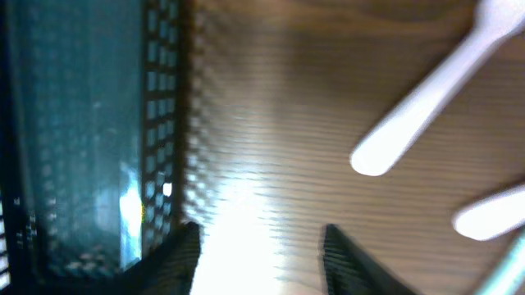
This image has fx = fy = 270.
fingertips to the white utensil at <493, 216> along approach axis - 0.07 m
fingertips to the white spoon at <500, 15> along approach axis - 0.10 m
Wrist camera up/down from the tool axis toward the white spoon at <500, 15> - Up
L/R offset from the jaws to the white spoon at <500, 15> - Right: 0.14 m
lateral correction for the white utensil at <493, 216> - Right
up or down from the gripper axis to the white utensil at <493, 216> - Down
